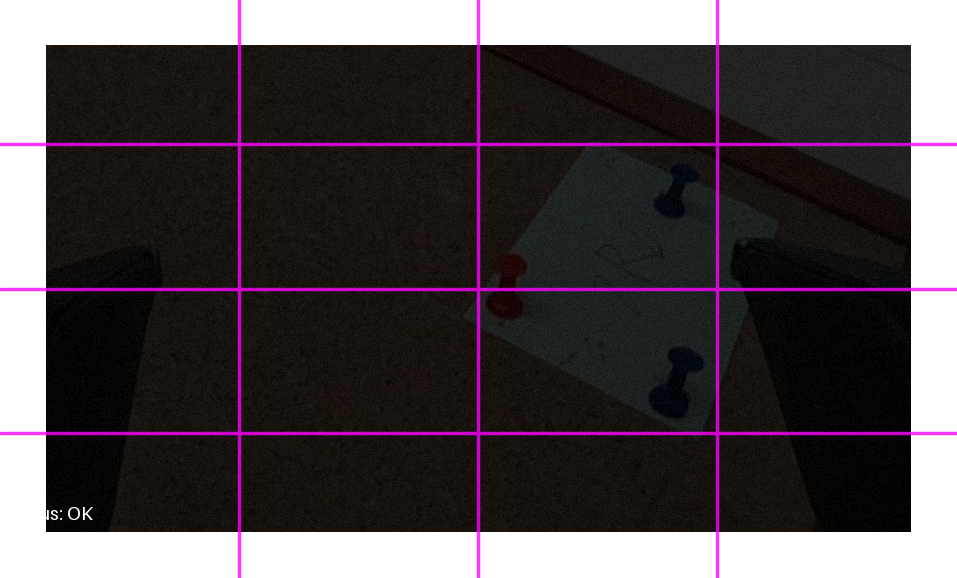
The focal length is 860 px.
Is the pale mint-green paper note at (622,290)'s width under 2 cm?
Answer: No.
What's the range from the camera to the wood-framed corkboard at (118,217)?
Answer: 18.3 cm.
